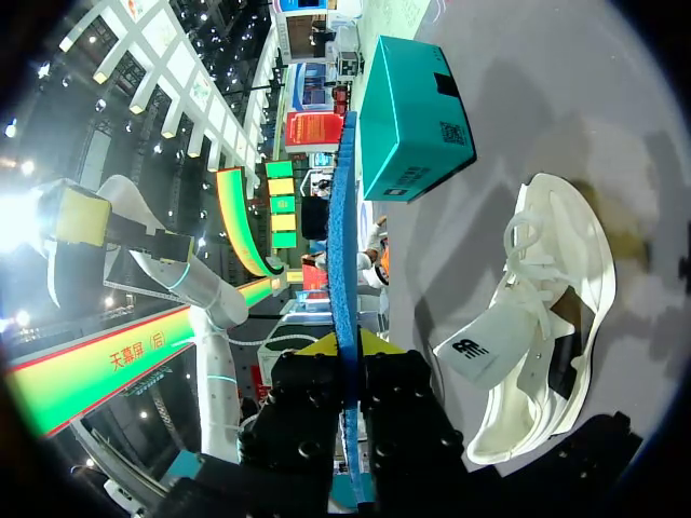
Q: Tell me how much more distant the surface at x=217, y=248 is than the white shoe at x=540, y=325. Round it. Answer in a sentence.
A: Seen from the camera, the surface at x=217, y=248 lies further off than the white shoe at x=540, y=325 by about 22 ft.
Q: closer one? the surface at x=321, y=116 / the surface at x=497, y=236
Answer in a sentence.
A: Comparing the surface at x=321, y=116 with the surface at x=497, y=236, the nearer to the camera is the surface at x=497, y=236.
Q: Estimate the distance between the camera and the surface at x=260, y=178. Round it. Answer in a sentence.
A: The surface at x=260, y=178 has a depth from the camera of 25 ft.
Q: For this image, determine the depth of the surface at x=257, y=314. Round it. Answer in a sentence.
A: The estimated depth of the surface at x=257, y=314 from the camera is 24 ft.
